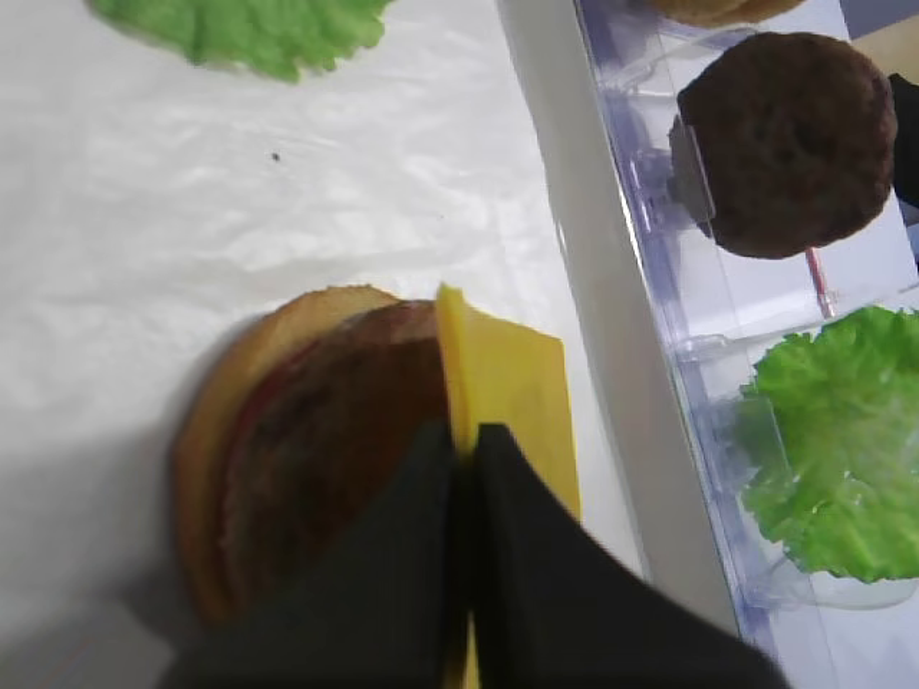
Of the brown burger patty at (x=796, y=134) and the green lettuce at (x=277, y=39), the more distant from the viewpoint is the brown burger patty.
